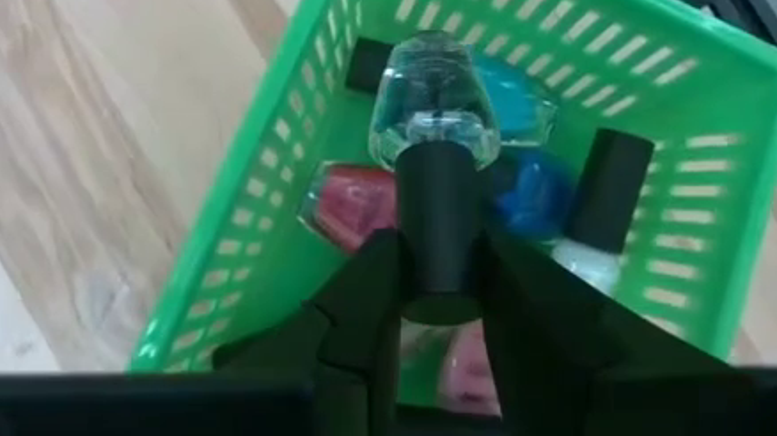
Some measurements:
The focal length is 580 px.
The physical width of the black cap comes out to 1.6cm.
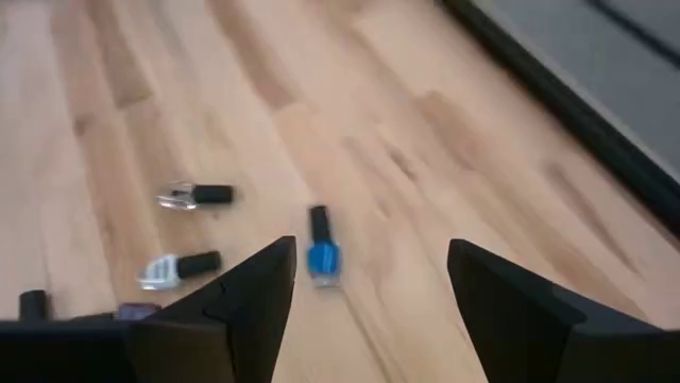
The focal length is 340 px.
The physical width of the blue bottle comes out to 2.0cm.
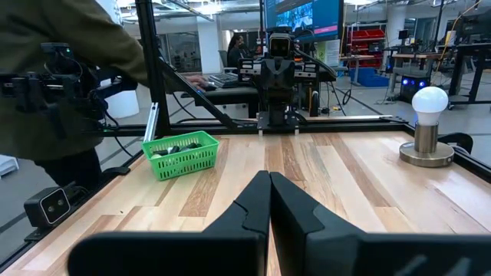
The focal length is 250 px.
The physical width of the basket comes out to 14.4cm.
